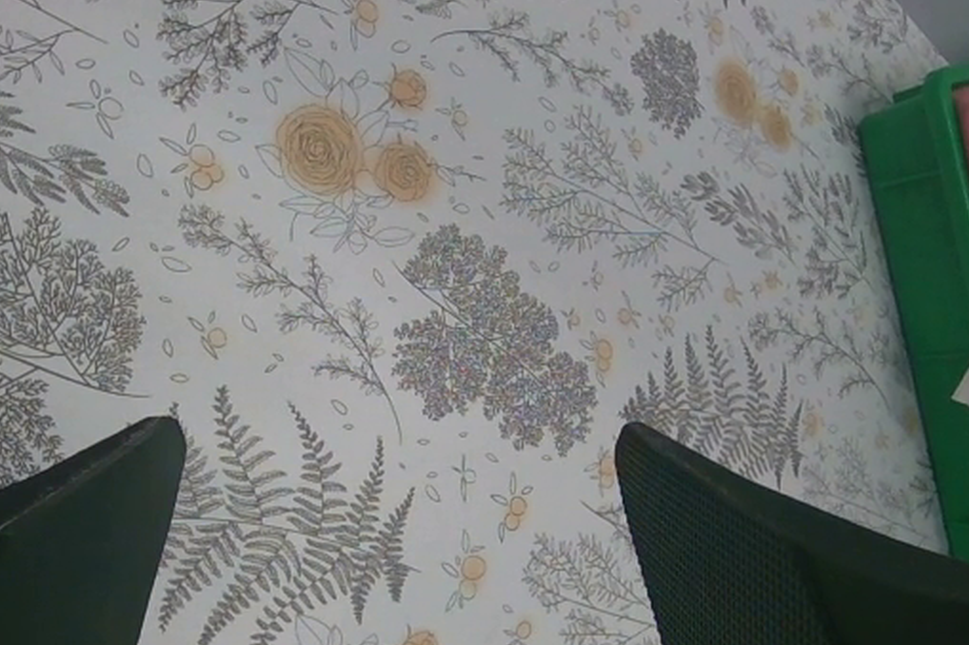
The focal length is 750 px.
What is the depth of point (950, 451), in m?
0.519
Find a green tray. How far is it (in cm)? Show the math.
Location: (920, 179)
Endpoints: (942, 69), (942, 507)
Size in pixels = 507 - 69 = 438 px
True size ~ 30.4 cm
Distance = focal length * true size / size in pixels = 750 * 30.4 / 438 = 52.1 cm
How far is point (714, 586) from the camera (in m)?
0.104
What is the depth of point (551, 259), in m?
0.375
